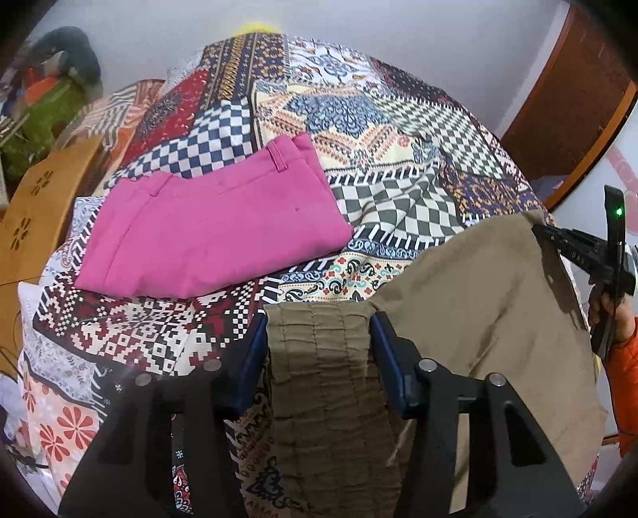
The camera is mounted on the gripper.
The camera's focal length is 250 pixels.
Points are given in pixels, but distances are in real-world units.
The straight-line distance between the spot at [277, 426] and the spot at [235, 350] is 4.2 cm.
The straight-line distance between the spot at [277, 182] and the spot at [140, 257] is 14.1 cm.
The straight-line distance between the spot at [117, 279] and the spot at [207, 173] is 16.8 cm.
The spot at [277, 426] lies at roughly 9.0 cm from the camera.
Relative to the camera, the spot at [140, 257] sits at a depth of 16.3 cm.
